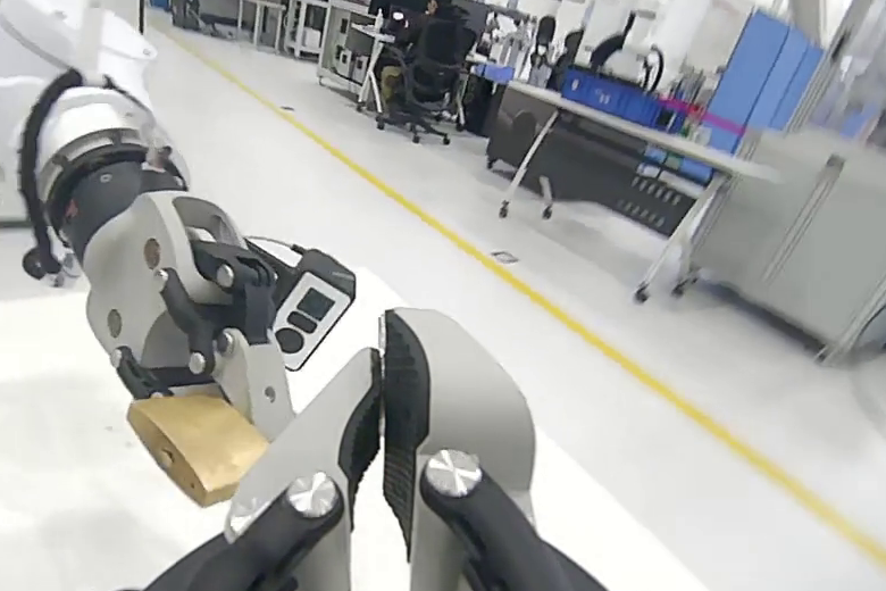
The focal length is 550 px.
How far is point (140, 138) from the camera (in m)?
0.247
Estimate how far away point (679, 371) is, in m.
2.295
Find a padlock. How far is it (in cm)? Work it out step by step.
Position in the image: (195, 454)
Opposite edges: (162, 468), (227, 403)
Apparent size = sqrt((227 - 162)**2 + (468 - 403)**2) = 92 px
Physical size ~ 3.2 cm
Depth = focal length * physical size / apparent size = 550 * 3.2 / 92 = 19.1 cm
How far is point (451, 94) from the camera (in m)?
5.387
